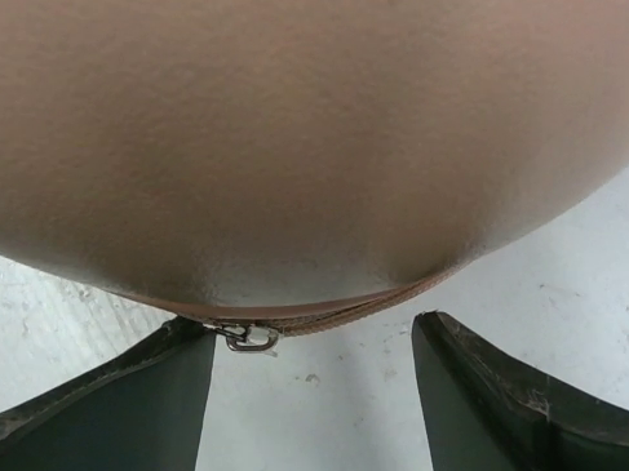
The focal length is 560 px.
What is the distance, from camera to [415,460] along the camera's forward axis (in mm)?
245

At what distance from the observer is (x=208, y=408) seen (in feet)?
0.79

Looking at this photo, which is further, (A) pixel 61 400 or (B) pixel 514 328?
(B) pixel 514 328

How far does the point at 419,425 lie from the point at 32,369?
0.17 m

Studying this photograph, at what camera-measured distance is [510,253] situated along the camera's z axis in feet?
0.84

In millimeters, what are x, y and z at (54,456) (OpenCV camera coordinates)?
(-30, 25, 63)

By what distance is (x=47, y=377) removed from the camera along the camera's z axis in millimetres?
237

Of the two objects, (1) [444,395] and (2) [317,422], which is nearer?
(1) [444,395]

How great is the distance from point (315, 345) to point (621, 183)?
0.16m

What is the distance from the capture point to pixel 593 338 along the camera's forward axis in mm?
256

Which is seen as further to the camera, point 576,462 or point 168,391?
point 168,391

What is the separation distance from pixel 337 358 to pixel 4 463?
200 mm

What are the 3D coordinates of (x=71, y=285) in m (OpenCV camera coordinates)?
(-0.104, 0.022, 0.241)

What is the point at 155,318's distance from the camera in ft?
0.80

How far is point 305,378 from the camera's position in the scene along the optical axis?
0.803 feet

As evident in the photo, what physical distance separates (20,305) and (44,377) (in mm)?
33

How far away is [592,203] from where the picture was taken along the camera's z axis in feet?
0.86

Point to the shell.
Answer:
(295,107)
